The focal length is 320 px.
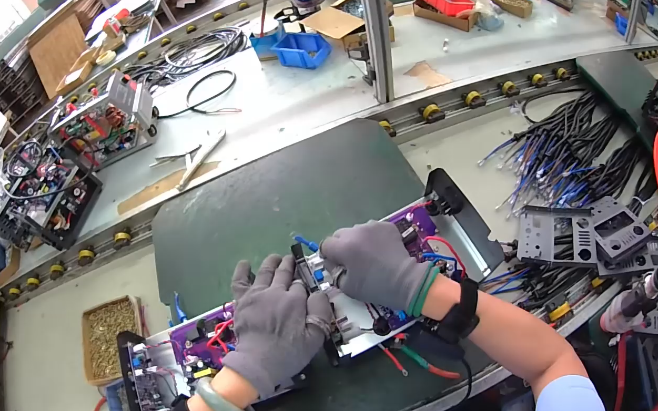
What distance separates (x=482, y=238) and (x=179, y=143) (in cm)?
78.6

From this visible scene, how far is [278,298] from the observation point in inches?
12.56

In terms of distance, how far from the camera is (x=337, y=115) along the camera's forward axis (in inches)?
30.38

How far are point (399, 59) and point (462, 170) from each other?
0.362 meters

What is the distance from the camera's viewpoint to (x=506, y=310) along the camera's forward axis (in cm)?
28.5

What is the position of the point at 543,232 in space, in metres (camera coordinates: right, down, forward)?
(0.479, 0.046, 0.596)

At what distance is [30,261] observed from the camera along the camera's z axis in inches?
27.85

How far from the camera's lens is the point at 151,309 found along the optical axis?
2.216ft

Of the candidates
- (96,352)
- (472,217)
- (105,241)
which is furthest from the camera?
(105,241)

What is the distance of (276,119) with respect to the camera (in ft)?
2.635

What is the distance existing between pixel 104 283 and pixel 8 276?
0.513 metres

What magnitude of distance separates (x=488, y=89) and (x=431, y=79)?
188 millimetres

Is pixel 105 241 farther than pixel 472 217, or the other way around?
pixel 105 241

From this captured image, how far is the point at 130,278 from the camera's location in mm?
708

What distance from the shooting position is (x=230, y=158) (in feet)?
2.483

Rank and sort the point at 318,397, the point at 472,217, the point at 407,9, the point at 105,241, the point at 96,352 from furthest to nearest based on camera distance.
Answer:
the point at 407,9 → the point at 105,241 → the point at 96,352 → the point at 318,397 → the point at 472,217

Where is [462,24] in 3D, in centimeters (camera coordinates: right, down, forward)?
(48.0, -60.5, 90.0)

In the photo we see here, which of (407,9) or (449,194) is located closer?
(449,194)

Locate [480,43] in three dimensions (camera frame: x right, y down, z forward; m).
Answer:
(0.525, -0.532, 0.885)

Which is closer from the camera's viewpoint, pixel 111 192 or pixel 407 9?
pixel 111 192

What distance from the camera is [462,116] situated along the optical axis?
79.0 cm

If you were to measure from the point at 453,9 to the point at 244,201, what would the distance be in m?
0.907

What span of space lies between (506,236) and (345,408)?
478mm
